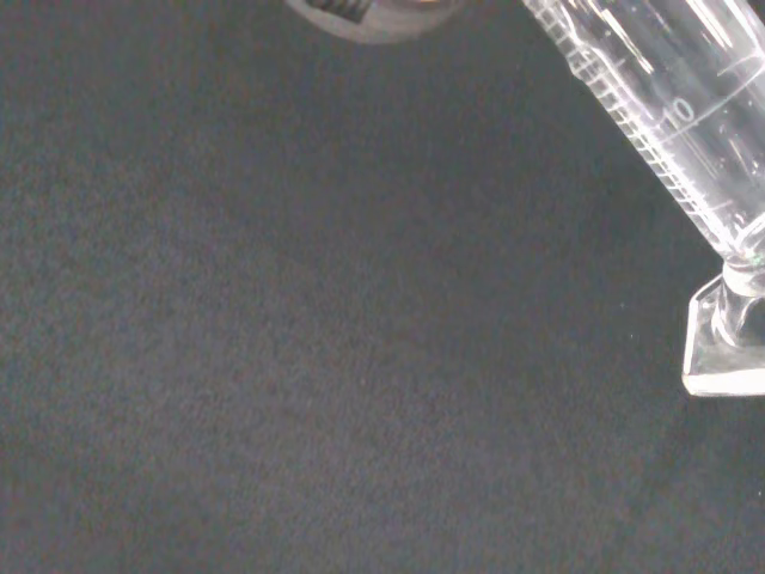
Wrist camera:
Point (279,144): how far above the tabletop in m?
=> Its height is 0.000 m.
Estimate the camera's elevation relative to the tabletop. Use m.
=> It's 0.281 m up.
